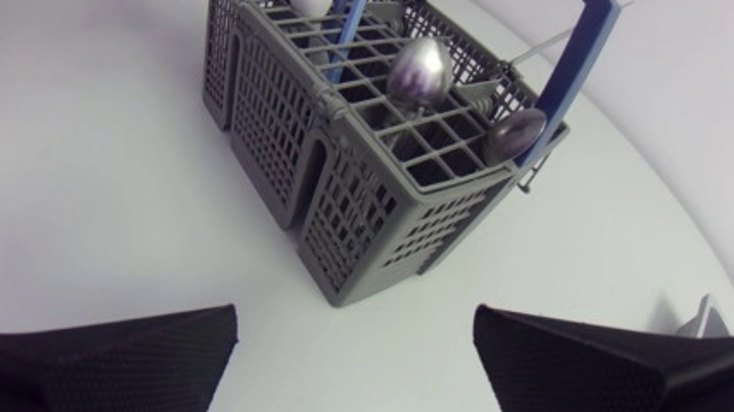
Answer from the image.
Is the spot at [543, 107] or is the spot at [295, 381] the farther one from the camera? the spot at [295, 381]
Is the spot at [391, 14] or is the spot at [662, 199] the farther one from the camera? the spot at [662, 199]
Is the spot at [657, 16] or is the spot at [483, 135] the farther one from the camera? the spot at [657, 16]
Determine the distance from the spot at [483, 135] to the spot at [543, 107]. Roughly is fine. 3 cm
I want to know how far the spot at [192, 156] is from the camera. Roughly is fine. 26 cm
How far apart, point to point, are the spot at [295, 381] and the spot at [657, 16]? Roughly is fine. 71 cm
